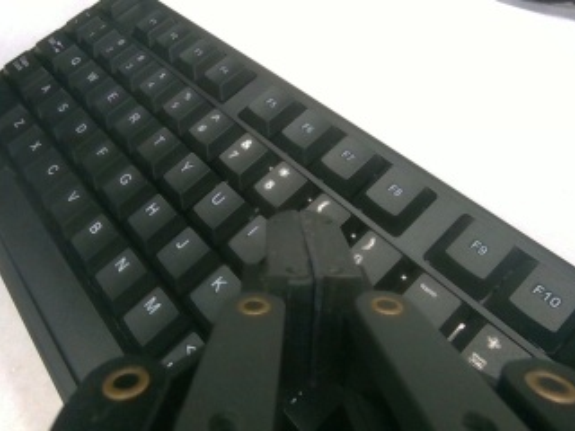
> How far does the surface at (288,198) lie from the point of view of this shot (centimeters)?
12.5 cm
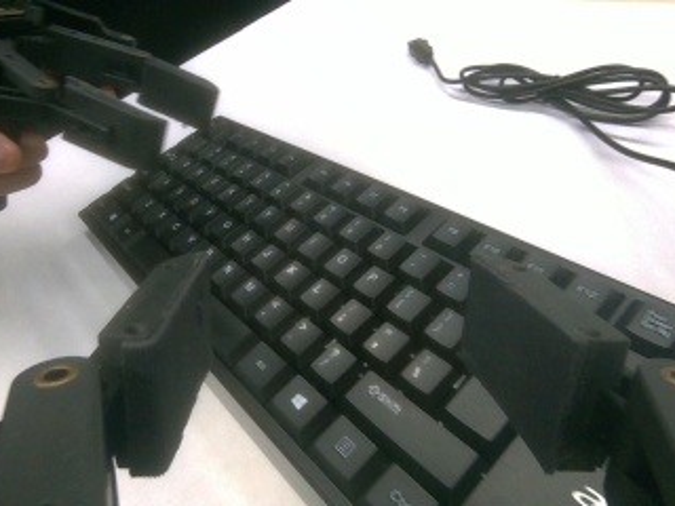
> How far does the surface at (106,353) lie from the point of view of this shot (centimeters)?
6.6 cm
